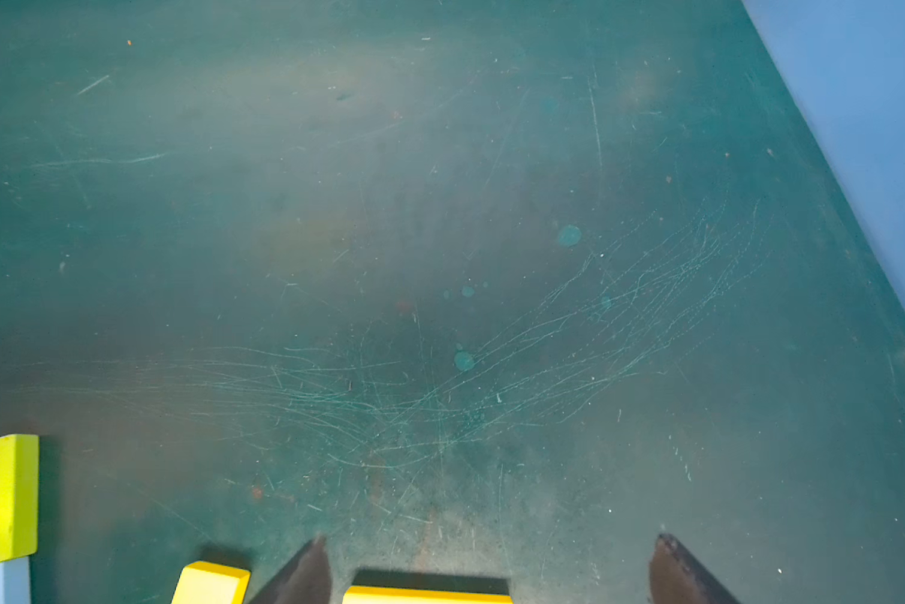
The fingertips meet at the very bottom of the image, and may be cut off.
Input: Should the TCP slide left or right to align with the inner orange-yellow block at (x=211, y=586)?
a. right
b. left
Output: b
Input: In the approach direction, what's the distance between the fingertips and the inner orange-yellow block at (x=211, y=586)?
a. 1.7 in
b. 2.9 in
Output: b
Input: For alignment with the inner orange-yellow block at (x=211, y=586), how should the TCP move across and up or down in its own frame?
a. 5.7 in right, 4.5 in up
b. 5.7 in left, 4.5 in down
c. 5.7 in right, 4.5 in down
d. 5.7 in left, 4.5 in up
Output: b
